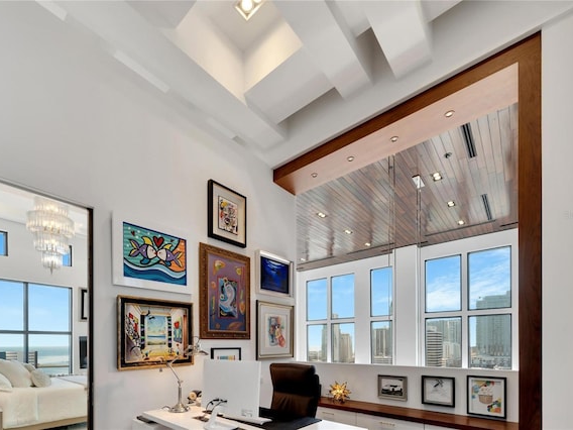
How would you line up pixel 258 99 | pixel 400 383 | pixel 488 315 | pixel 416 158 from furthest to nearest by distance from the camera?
pixel 488 315
pixel 400 383
pixel 416 158
pixel 258 99

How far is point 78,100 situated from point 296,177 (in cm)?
231

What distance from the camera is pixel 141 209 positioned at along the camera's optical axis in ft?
8.94

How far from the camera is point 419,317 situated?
284 inches

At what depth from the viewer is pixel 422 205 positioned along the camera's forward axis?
17.2ft

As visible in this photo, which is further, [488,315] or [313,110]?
[488,315]

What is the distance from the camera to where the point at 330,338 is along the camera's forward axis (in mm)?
8956

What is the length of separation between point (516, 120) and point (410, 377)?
3210 millimetres

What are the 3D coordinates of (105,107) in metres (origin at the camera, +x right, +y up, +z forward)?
(-1.21, 0.72, 2.55)

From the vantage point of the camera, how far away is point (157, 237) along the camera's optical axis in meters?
2.79

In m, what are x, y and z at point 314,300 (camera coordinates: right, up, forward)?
(0.68, -2.09, 9.46)

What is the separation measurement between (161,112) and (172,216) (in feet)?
2.67

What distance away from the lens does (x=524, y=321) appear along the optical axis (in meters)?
2.02

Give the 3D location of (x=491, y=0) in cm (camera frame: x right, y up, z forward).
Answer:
(126, 132, 240)

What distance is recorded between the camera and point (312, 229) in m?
6.36

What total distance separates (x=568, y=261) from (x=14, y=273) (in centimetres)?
269

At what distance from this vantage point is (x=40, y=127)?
2.14 m

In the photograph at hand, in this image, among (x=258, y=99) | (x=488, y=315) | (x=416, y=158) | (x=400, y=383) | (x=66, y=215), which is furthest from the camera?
(x=488, y=315)

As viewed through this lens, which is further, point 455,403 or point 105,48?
point 455,403

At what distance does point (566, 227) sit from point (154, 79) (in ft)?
9.01

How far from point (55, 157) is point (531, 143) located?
267cm

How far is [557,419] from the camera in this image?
1.85 metres
